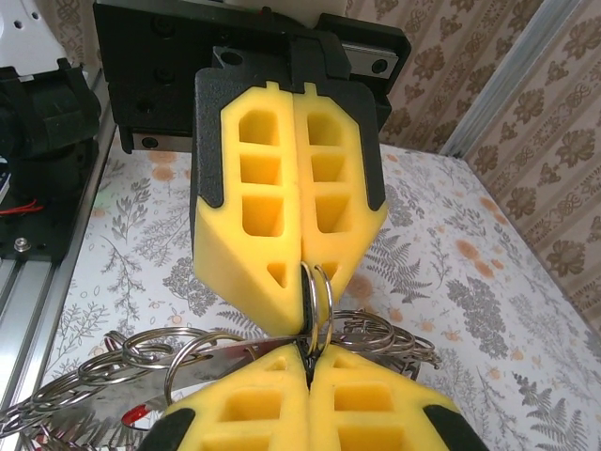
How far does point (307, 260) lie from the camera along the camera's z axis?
9.1cm

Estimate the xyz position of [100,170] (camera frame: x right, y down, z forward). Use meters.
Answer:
(-0.260, -0.070, 0.468)

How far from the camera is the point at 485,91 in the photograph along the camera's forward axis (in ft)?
2.597

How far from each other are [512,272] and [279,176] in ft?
2.017

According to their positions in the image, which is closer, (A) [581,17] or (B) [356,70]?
(B) [356,70]

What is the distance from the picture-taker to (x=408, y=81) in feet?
2.478

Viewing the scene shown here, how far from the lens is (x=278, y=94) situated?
0.329ft

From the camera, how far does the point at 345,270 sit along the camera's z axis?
94mm

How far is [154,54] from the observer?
107 mm

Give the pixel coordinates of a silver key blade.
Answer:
[218, 361]

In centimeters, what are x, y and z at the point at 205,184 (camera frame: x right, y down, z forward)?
(-2.3, -1.0, 8.7)

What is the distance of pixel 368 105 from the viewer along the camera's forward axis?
11.0cm

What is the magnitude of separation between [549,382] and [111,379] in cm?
52.5

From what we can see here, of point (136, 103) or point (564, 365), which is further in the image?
point (564, 365)

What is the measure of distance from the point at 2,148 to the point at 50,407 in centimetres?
29.7

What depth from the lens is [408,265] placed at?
527 millimetres

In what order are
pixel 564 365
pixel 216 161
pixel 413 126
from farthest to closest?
pixel 413 126, pixel 564 365, pixel 216 161

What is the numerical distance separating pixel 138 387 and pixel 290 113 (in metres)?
0.104
